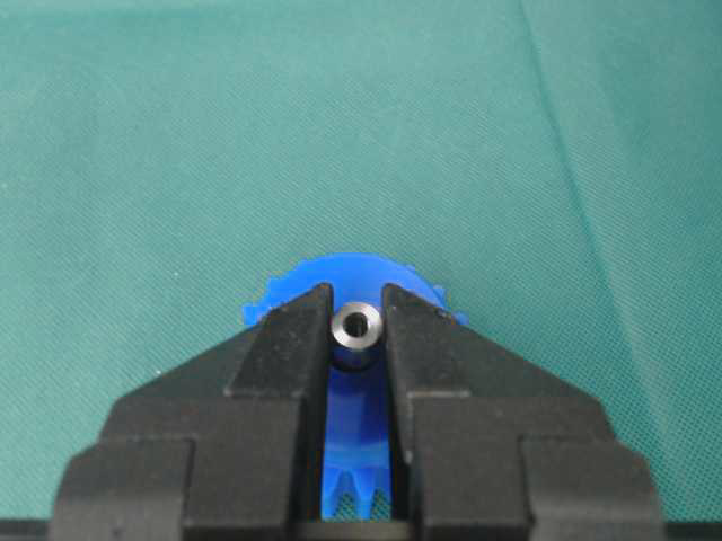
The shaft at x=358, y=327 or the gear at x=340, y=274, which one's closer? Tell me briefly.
I'd say the shaft.
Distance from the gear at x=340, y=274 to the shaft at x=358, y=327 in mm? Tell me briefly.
The distance is about 31 millimetres.
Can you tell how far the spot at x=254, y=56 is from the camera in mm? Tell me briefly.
Depth: 266 millimetres.
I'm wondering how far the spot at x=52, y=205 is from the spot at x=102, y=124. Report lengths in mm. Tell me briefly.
Somewhere around 35 millimetres.
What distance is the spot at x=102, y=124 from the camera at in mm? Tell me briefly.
251 millimetres.
